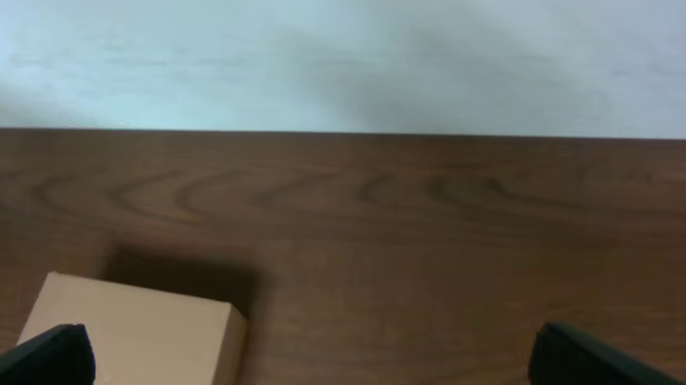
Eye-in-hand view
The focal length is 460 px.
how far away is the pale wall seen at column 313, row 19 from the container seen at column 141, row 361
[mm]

approximately 369 millimeters

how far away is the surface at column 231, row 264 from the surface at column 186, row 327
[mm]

approximately 139 millimeters

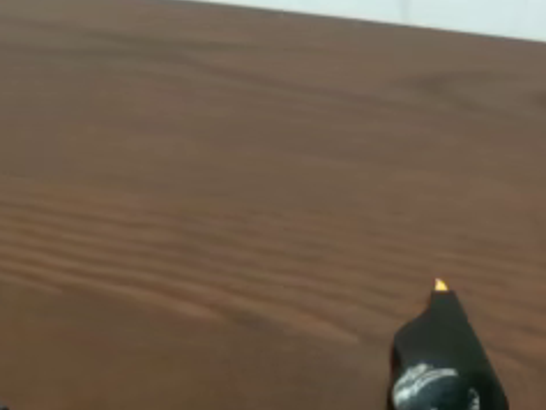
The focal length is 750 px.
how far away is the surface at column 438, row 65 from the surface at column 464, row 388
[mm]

approximately 323 millimeters

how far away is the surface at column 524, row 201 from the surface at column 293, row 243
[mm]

approximately 135 millimeters

